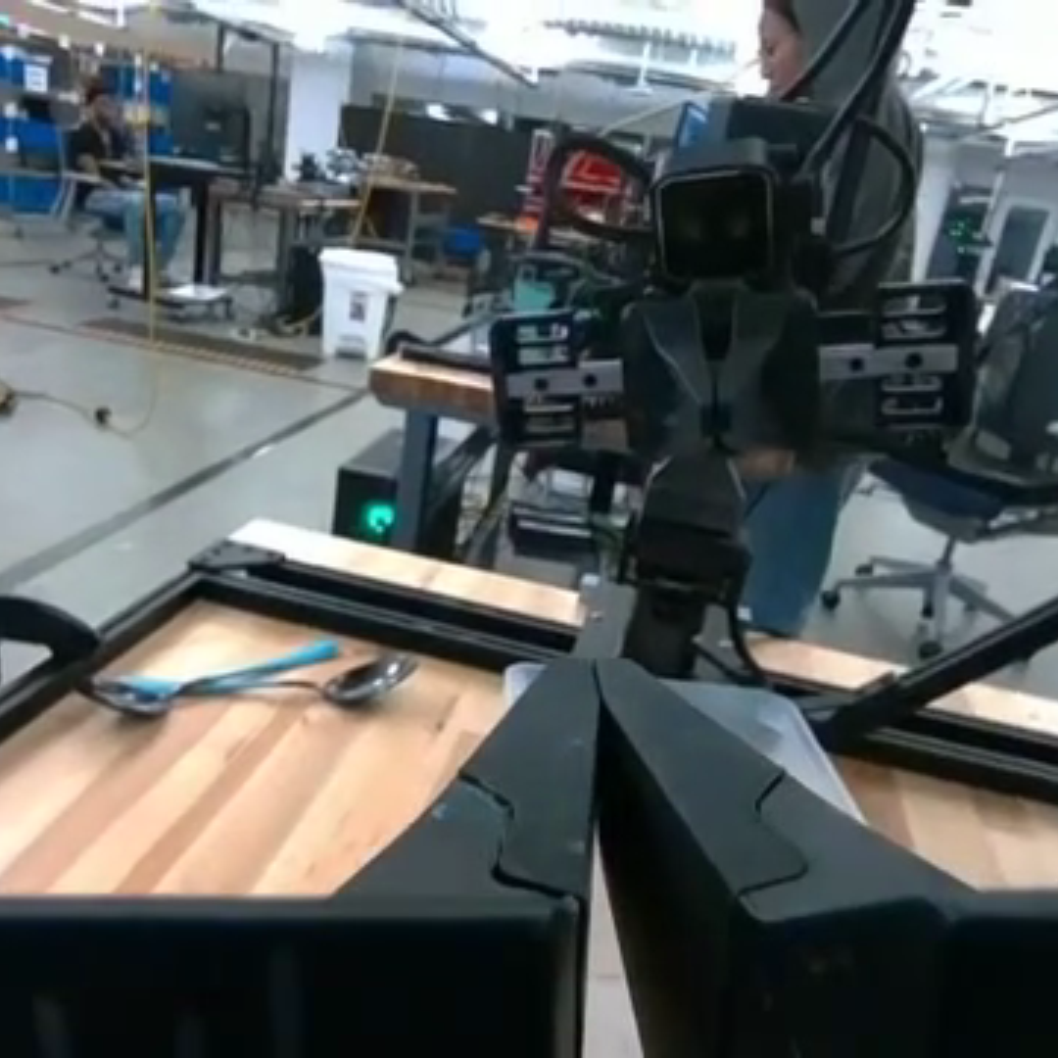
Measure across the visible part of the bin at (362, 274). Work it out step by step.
Actual size ≈ 55.1 cm
Edges: (361, 251), (361, 354)
Size in the image = 354 - 251 = 103 px
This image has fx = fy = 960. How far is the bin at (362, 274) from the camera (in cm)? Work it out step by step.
Depth = focal length * actual size / size in the image = 960 * 55.1 / 103 = 513.6 cm
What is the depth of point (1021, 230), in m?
4.766
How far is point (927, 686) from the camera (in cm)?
66.6
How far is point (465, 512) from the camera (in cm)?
265.4
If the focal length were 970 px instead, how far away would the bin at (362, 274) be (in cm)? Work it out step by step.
Depth = focal length * actual size / size in the image = 970 * 55.1 / 103 = 518.9 cm
